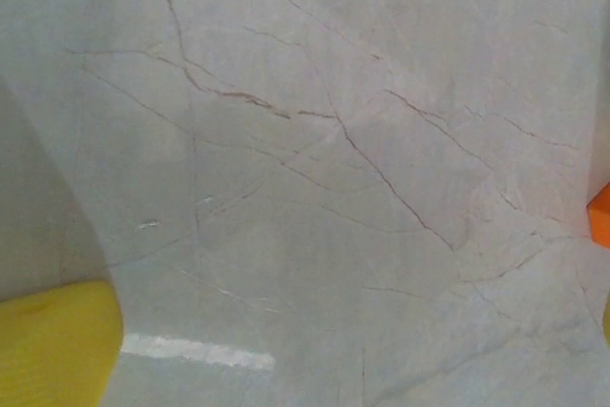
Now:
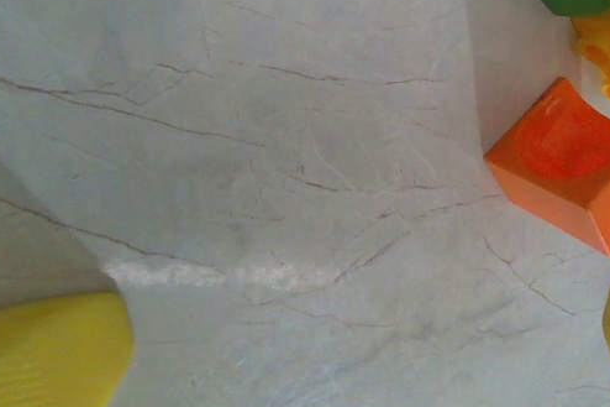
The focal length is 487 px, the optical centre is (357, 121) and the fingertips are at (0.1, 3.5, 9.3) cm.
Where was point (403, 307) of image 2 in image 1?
[526, 308]
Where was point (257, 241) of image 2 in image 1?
[474, 234]
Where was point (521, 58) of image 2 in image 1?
out of view
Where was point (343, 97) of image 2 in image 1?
[533, 147]
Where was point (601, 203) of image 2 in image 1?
out of view
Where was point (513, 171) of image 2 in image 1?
out of view
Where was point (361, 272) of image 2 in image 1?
[513, 273]
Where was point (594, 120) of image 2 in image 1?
out of view
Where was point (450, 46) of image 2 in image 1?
[584, 128]
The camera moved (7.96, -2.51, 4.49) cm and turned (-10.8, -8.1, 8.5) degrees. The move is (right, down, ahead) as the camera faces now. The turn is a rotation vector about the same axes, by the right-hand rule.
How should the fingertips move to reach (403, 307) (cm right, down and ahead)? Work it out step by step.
Match in image 1: (526, 308)
Lens distortion: small
With the camera's turn undone = (526, 308) rotated by (10.8, 8.1, -8.5) degrees = (617, 185)
Disparity in x = 617 - 403 = 214 px
Pixels from centre = 617 - 357 = 260 px
Depth = (focal length × move right - pixels from centre × move ahead) / disparity = (487 × 7.96 - 260 × 4.49) / 214 = (3876.52 - 1167.4) / 214 = 2709.12 / 214 = 12.7 cm
Right of the camera = (x - centre x) × depth / focal length = (403 - 357) × 12.7 / 487 = 1.2 cm
Down from the camera = (y - centre y) × depth / focal length = (307 - 121) × 12.7 / 487 = 4.9 cm
From the fingertips = (right, down, depth) - fingertips = (1.2, 4.9, 12.7) - (0.1, 3.5, 9.3) = (1.1, 1.4, 3.4) cm
Between the fingers? no
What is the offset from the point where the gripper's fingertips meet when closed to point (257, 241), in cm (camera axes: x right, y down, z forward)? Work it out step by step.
Match in image 1: (474, 234)
Lens distortion: small
With the camera's turn undone = (474, 234) rotated by (10.8, 8.1, -8.5) degrees = (556, 119)
Disparity in x = 556 - 257 = 299 px
Pixels from centre = 556 - 357 = 199 px
Depth = (focal length × move right - pixels from centre × move ahead) / disparity = (487 × 7.96 - 199 × 4.49) / 299 = (3876.52 - 893.51) / 299 = 2983.01 / 299 = 10.0 cm
Right of the camera = (x - centre x) × depth / focal length = (257 - 357) × 10.0 / 487 = -2.1 cm
Down from the camera = (y - centre y) × depth / focal length = (241 - 121) × 10.0 / 487 = 2.5 cm
From the fingertips = (right, down, depth) - fingertips = (-2.1, 2.5, 10.0) - (0.1, 3.5, 9.3) = (-2.2, -1.0, 0.7) cm
Between the fingers? maybe
